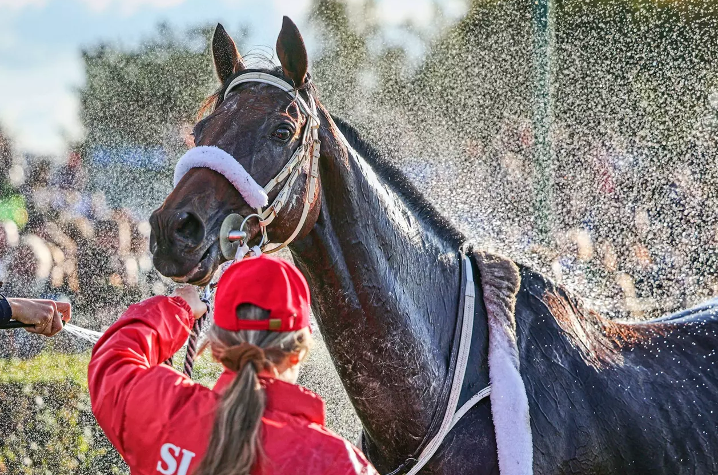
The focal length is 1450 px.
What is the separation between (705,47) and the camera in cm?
1526

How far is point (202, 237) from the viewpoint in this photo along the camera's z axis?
4.08 meters

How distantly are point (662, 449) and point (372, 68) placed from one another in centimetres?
1200

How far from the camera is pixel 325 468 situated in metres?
2.87

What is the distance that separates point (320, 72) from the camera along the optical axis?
17.1 meters

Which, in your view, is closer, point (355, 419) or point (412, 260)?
point (412, 260)

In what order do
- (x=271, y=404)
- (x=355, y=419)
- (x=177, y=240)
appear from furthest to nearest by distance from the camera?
(x=355, y=419) > (x=177, y=240) > (x=271, y=404)

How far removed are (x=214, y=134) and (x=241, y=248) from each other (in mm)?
450

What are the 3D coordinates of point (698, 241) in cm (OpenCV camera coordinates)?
(344, 4, 1474)

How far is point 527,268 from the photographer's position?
18.3 feet

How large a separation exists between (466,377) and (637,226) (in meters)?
9.77

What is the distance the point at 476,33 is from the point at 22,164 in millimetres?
5434

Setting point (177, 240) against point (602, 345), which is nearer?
point (177, 240)

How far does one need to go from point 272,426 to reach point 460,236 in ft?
8.79

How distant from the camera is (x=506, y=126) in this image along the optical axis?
15590 mm

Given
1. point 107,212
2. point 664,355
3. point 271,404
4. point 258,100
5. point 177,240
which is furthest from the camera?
point 107,212

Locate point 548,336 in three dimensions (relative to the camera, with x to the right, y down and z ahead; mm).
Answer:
(663, 347, 5094)

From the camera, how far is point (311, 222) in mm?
4606

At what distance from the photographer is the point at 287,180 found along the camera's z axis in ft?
14.9

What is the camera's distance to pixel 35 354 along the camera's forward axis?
14.0 m

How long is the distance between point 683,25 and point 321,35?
493cm

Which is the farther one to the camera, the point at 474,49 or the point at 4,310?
the point at 474,49

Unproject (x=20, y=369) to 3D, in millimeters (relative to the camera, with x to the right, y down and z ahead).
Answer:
(-2905, 1136, 12520)
